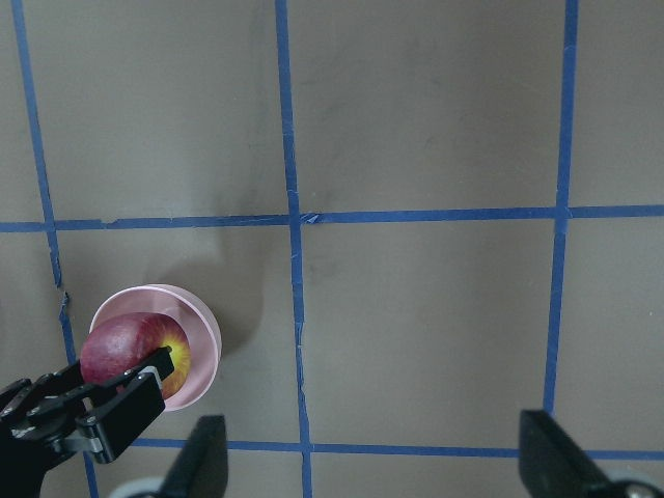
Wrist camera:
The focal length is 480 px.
What's the as-the-crow-flies distance from the point at (x=416, y=204) to the point at (x=123, y=320)?
1) 26.5cm
2) 6.0cm
3) 9.8cm
4) 16.2cm
Answer:
1
Tell me the distance between the camera and the point at (x=166, y=341).
1) 39.9cm
2) 19.5cm
Answer:
1
Can you tell how far the point at (x=367, y=441) is from the camera?
1) 48.6cm
2) 29.9cm
Answer:
1
Depth to the point at (x=416, y=204), please.
1) 242.9cm
2) 43.0cm
3) 136.3cm
4) 76.5cm
Answer:
2
Please tell me the depth of the point at (x=17, y=115) as seen from the camera.
1) 4.6cm
2) 21.0cm
3) 9.8cm
4) 45.1cm
Answer:
4
What depth would a depth sensor at the camera report for the point at (x=222, y=266)?
1) 87.5cm
2) 46.2cm
Answer:
2
depth of the point at (x=350, y=139)
1) 42.3cm
2) 112.3cm
3) 26.0cm
4) 69.0cm
Answer:
1
Measure the straight-line distance from the point at (x=222, y=266) to the point at (x=17, y=115).
1) 68.6cm
2) 23.8cm
3) 40.5cm
Answer:
2
